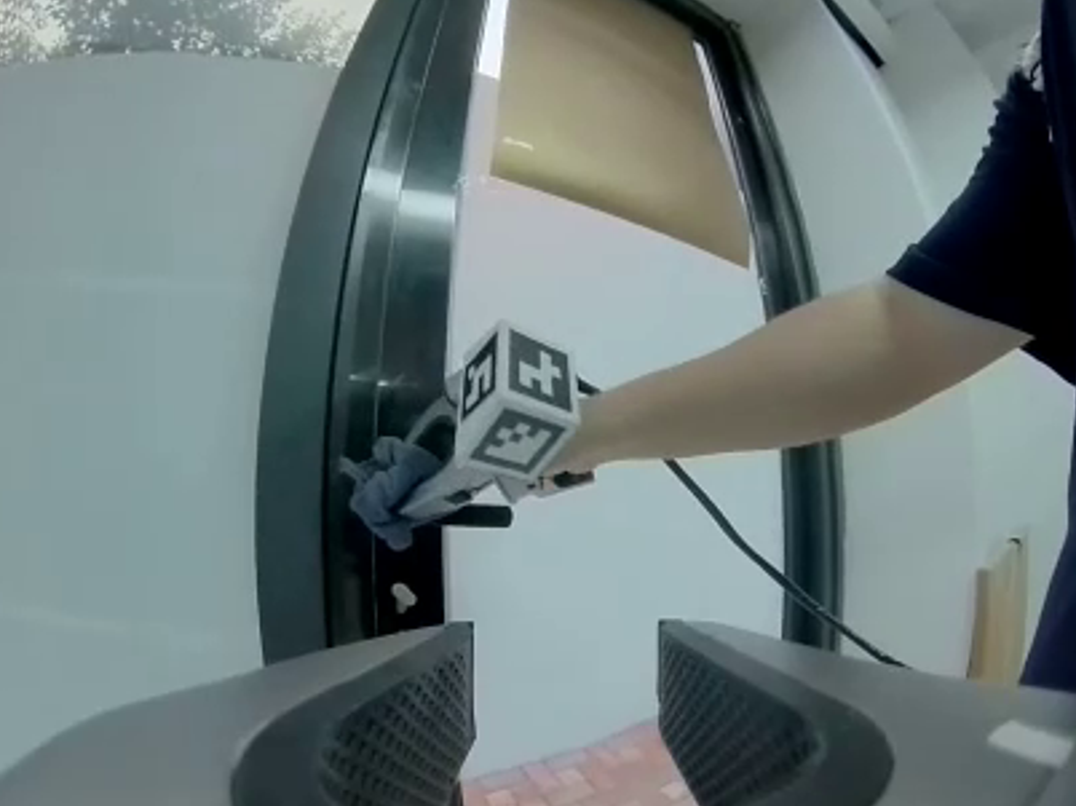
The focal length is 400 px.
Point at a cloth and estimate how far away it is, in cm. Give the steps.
Location: (397, 469)
Endpoints: (368, 525), (400, 440)
Span in pixels = √((400 − 368)² + (525 − 440)²) = 91 px
True span ≈ 8.0 cm
Distance from the camera = focal length × true span / span in pixels = 400 × 8.0 / 91 = 35.2 cm
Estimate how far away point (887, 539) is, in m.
0.615
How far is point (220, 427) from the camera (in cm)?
33.3
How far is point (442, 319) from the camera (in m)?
0.452
